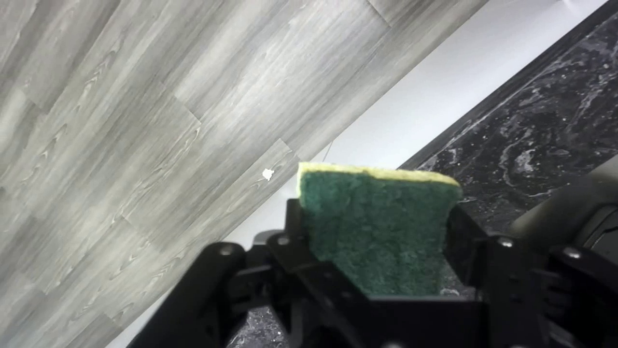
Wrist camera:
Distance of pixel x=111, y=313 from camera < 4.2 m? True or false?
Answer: true
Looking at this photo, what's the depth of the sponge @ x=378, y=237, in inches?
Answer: The depth is 6.2 in.
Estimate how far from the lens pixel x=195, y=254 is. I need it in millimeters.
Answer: 1568 mm.
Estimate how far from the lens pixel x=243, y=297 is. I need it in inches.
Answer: Its depth is about 4.4 in.
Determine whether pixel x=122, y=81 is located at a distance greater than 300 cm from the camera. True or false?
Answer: false
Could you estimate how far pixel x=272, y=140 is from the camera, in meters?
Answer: About 1.307 m.
